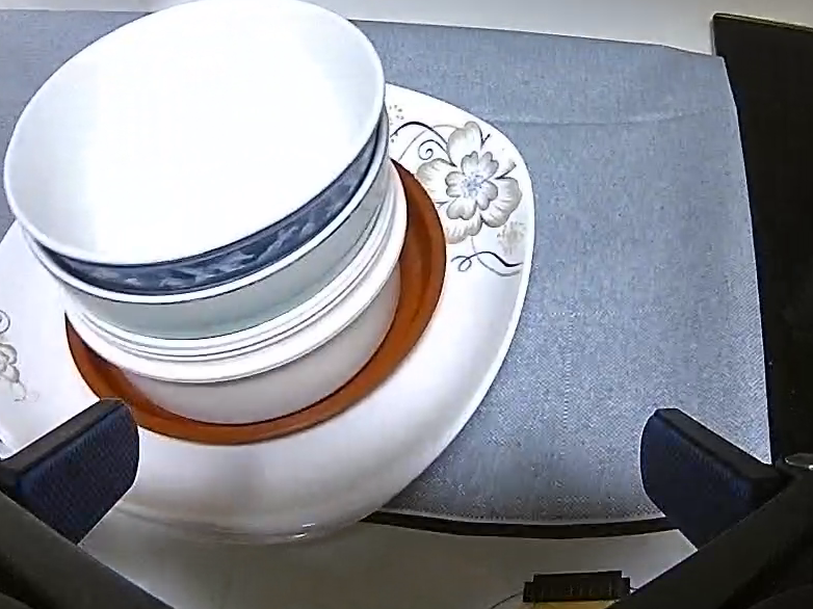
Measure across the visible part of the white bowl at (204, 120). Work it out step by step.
Physical size: about 11.5 cm
Opposite edges: (10, 205), (376, 54)
Apparent size = sqrt((376 - 10)^2 + (205 - 54)^2) = 396 px
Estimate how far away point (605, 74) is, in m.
0.392
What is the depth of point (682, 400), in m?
0.251
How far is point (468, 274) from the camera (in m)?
0.274
